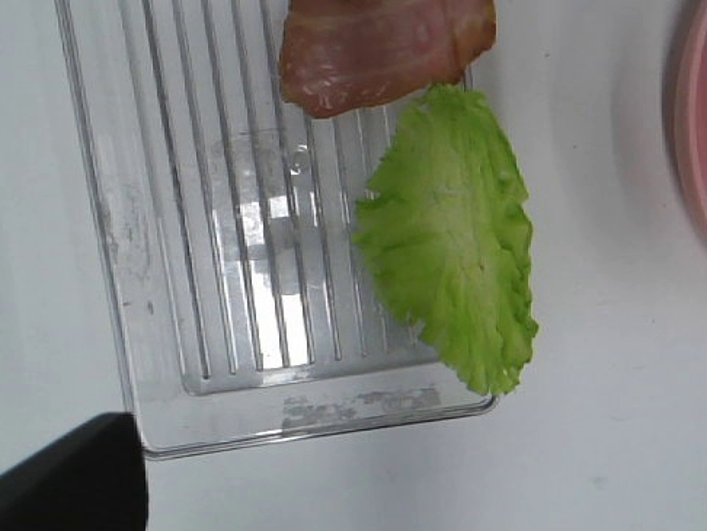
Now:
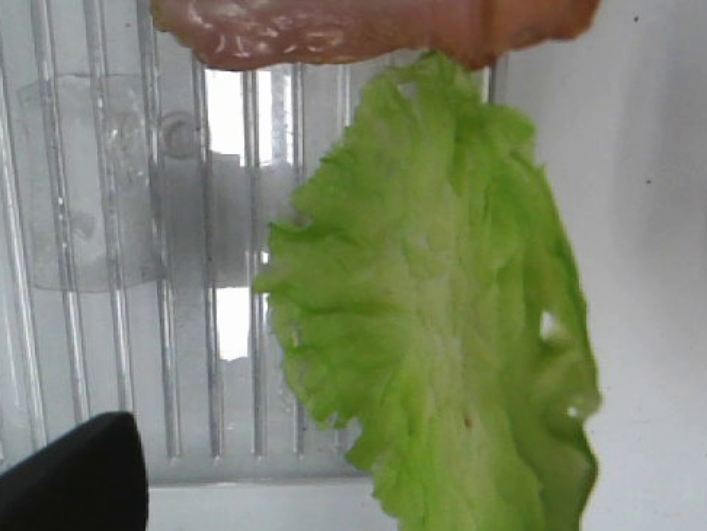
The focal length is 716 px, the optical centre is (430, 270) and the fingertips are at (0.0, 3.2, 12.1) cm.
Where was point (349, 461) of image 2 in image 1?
[420, 341]
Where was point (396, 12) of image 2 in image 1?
[411, 70]
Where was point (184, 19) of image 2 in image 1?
[299, 93]
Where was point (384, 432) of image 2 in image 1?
[439, 318]
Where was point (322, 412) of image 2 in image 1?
[400, 313]
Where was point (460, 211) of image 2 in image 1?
[460, 160]
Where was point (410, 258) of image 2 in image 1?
[438, 200]
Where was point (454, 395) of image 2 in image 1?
[473, 260]
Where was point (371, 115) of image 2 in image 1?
[406, 128]
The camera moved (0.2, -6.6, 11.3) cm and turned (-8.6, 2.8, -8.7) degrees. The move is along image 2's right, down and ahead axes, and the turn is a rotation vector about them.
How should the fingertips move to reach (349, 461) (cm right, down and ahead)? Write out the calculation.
Same point in image 1: (420, 341)
Lens distortion: small
Without the rotation = (420, 341) rotated by (8.6, -2.8, 8.7) degrees = (383, 229)
Disparity in y = 229 - 461 = -232 px
Pixels from centre = 229 - 270 = -41 px
Depth = (focal length * move down - pixels from centre * move ahead) / disparity = (716 * (-6.6) - (-41) * 11.3) / (-232) = (-4725.6 - (-463.3)) / (-232) = -4262.3 / (-232) = 18.4 cm
Right of the camera = (x - centre x) * depth / focal length = (349 - 430) * 18.4 / 716 = -2.1 cm
Down from the camera = (y - centre y) * depth / focal length = (461 - 270) * 18.4 / 716 = 4.9 cm
From the fingertips = (right, down, depth) - fingertips = (-2.1, 4.9, 18.4) - (0.0, 3.2, 12.1) = (-2.1, 1.7, 6.3) cm
Would closing now pinch that exact spot? no
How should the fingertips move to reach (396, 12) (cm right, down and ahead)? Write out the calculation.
Same point in image 1: (411, 70)
Lens distortion: small
Without the rotation = (411, 70) rotated by (8.6, -2.8, 8.7) degrees = (415, -55)
Disparity in y = -55 - 12 = -67 px
Pixels from centre = -55 - 270 = -325 px
Depth = (focal length * move down - pixels from centre * move ahead) / disparity = (716 * (-6.6) - (-325) * 11.3) / (-67) = (-4725.6 - (-3672.5)) / (-67) = -1053.1 / (-67) = 15.7 cm
Right of the camera = (x - centre x) * depth / focal length = (396 - 430) * 15.7 / 716 = -0.7 cm
Down from the camera = (y - centre y) * depth / focal length = (12 - 270) * 15.7 / 716 = -5.7 cm
From the fingertips = (right, down, depth) - fingertips = (-0.7, -5.7, 15.7) - (0.0, 3.2, 12.1) = (-0.7, -8.9, 3.6) cm
Would closing now pinch that exact spot? no
